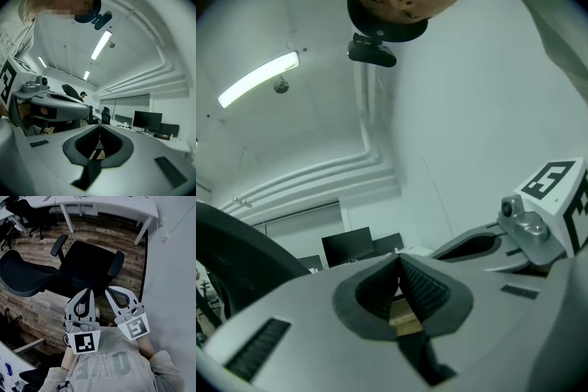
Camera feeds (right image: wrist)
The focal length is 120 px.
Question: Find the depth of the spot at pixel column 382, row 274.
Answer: About 7.8cm

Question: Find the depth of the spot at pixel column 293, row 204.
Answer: About 149.3cm

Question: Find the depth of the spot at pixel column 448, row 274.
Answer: About 6.3cm

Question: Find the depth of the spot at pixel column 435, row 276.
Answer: About 6.3cm

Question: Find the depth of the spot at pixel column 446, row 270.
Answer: About 6.9cm

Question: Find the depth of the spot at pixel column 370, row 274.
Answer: About 6.8cm

